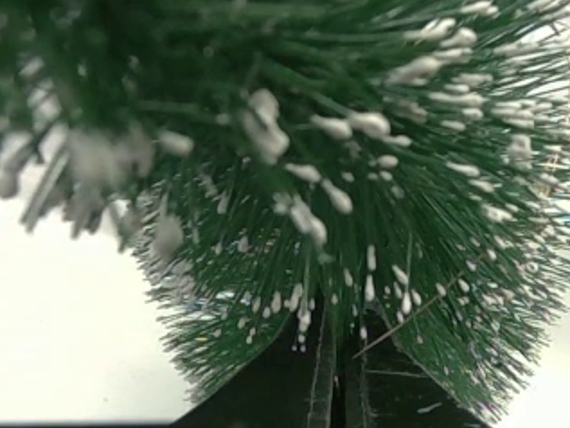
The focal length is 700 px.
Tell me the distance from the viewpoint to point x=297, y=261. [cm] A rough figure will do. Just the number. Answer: 12
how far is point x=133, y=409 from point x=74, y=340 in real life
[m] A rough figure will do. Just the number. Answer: 0.06
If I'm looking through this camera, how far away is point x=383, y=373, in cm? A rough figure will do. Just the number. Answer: 9
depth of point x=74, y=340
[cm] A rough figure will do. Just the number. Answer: 45
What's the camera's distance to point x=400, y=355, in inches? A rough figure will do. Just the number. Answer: 4
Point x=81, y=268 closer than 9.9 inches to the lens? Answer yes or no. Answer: no
